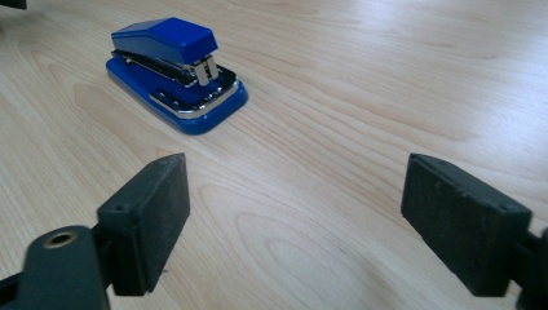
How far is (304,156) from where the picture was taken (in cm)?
16.8

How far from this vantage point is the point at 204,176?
166 millimetres

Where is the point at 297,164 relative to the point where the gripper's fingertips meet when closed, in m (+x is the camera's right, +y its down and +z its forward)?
(0.006, -0.001, 0.053)

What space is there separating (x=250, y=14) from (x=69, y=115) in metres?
0.203

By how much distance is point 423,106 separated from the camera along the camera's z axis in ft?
0.617

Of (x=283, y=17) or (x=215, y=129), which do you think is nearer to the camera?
(x=215, y=129)

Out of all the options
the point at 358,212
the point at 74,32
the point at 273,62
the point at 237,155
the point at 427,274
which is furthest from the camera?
the point at 74,32

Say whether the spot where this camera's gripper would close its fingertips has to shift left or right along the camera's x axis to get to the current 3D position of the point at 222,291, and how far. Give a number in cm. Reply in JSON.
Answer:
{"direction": "left", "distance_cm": 3.1}

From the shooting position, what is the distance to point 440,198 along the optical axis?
0.077m

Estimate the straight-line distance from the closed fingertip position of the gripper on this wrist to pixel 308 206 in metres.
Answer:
0.040

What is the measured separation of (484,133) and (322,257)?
0.126 metres

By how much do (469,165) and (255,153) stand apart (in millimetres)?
121

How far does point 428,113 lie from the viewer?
0.183m

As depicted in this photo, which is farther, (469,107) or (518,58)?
(518,58)

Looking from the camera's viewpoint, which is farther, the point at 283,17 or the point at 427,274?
the point at 283,17

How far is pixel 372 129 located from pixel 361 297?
10.1 cm

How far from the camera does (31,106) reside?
0.754 ft

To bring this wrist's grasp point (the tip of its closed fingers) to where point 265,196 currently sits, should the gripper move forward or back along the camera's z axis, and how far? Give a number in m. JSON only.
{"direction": "forward", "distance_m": 0.040}

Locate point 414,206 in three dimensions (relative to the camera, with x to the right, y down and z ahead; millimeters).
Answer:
(44, 16, 88)

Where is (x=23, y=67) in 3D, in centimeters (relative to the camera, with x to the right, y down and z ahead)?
(-24.6, -8.6, 27.5)

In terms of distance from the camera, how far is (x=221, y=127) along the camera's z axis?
19.2 cm

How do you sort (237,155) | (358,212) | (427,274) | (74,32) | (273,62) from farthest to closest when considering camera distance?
(74,32) → (273,62) → (237,155) → (358,212) → (427,274)

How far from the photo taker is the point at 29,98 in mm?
238

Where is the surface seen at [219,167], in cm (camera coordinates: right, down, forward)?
(-3.3, 0.8, 17.0)

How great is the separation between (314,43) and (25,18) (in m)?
0.382

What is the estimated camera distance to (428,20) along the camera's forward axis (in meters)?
0.266

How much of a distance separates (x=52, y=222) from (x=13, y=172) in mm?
61
